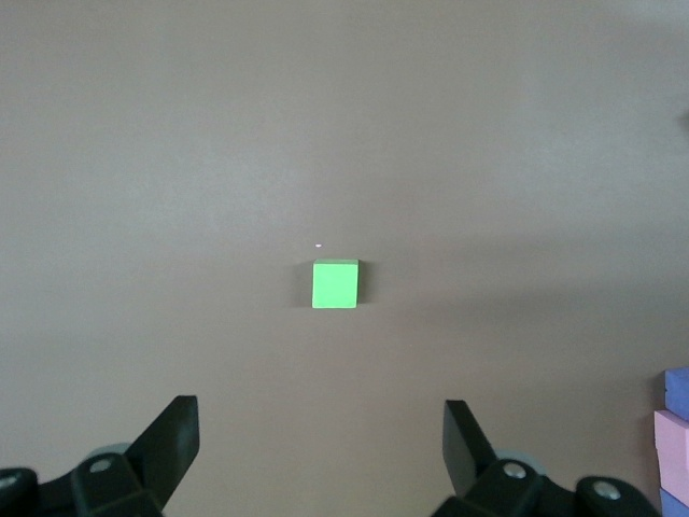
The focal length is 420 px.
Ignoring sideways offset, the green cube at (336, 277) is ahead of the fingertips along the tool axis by 16 inches.
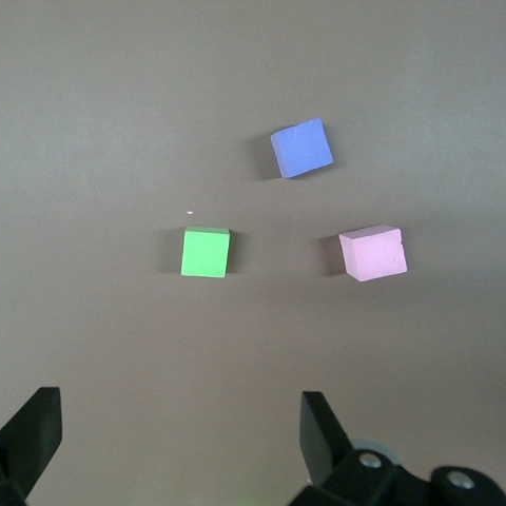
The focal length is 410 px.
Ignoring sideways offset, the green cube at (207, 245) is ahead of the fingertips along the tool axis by 15 inches.
